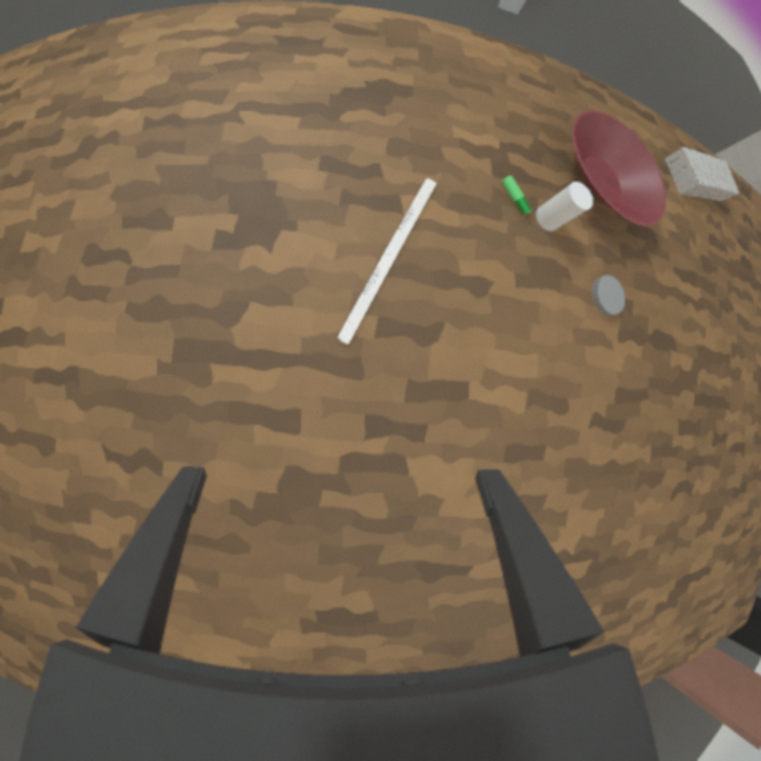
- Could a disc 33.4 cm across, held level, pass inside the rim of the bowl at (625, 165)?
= No
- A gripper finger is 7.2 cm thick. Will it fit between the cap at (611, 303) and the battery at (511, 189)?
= Yes
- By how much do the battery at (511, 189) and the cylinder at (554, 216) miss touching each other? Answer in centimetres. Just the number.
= 1.1
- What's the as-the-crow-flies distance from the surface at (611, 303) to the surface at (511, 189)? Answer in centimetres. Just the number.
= 18.9
